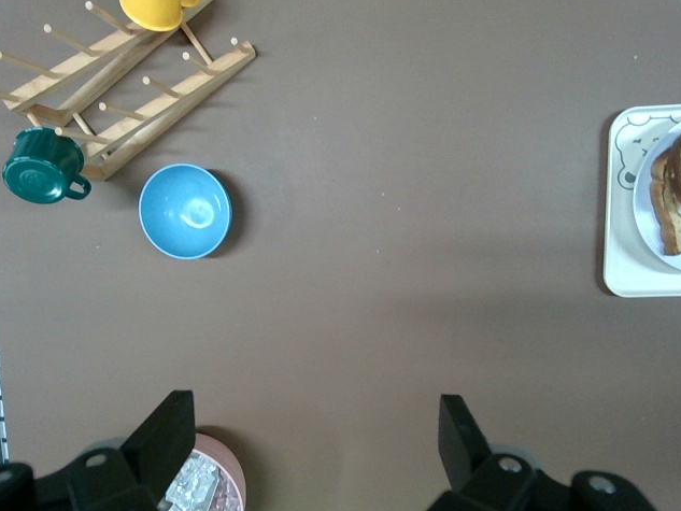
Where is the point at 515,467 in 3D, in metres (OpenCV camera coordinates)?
(0.044, 0.053, 0.102)

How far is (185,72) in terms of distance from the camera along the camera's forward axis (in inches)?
24.65

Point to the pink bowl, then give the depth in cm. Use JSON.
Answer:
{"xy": [217, 481], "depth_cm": 64.9}

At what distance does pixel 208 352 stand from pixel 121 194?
0.285 metres

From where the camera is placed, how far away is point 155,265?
2.177 ft

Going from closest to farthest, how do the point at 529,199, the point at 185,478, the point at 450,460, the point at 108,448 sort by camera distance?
the point at 108,448 < the point at 450,460 < the point at 529,199 < the point at 185,478

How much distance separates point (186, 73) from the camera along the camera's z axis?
0.626 metres

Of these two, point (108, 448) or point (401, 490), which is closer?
point (108, 448)

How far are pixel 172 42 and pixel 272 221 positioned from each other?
0.304 metres

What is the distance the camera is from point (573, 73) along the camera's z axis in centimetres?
58.0

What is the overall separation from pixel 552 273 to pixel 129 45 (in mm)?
686

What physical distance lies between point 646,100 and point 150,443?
718mm

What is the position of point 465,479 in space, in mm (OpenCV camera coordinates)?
(35, 62, 115)

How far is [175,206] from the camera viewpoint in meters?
0.627

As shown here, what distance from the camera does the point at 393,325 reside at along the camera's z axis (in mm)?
643

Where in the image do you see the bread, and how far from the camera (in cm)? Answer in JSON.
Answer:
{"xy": [669, 196], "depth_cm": 53.7}

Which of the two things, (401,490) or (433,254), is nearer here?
(433,254)

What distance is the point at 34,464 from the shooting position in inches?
28.49

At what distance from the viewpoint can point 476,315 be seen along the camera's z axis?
0.630m
